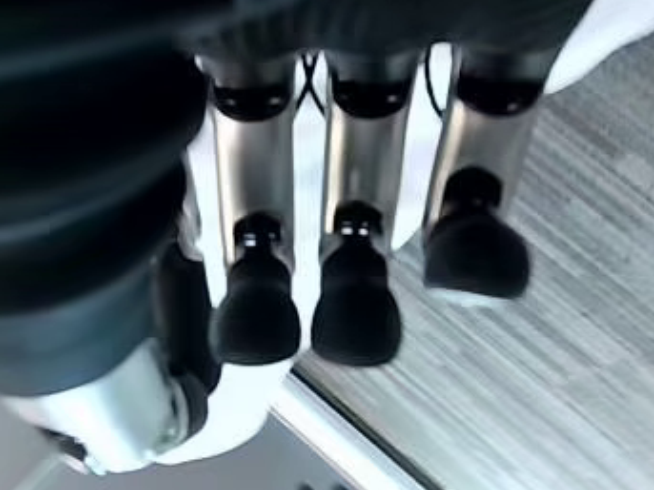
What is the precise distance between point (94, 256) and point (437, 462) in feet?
5.10

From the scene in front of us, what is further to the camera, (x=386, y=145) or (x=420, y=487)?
(x=420, y=487)

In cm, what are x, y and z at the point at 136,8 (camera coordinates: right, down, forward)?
(-2.4, -2.9, 7.9)

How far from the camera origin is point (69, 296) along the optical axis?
11.7 centimetres

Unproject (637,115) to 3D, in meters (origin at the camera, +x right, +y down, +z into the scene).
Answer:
(0.331, -0.134, 0.717)

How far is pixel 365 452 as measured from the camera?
1.56 metres

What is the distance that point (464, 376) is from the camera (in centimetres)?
120.6

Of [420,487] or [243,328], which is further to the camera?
[420,487]

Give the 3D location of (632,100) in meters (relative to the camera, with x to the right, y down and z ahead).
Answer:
(0.324, -0.150, 0.717)

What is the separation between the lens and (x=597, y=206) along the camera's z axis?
31.84 inches

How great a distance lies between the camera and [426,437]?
4.836ft

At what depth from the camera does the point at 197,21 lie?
86 millimetres

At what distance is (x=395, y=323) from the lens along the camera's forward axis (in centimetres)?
14.2

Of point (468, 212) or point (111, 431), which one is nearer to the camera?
point (468, 212)

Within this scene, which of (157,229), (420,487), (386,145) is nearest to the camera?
(157,229)

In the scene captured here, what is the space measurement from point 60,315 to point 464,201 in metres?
0.09

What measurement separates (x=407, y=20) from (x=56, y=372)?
0.363ft

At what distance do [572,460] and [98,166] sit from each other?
1257 millimetres

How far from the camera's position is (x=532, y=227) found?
0.88 m

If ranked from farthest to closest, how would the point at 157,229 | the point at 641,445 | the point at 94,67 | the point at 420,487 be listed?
the point at 420,487
the point at 641,445
the point at 157,229
the point at 94,67

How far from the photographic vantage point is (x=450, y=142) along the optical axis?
0.446ft

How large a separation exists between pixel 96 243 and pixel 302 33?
53 millimetres
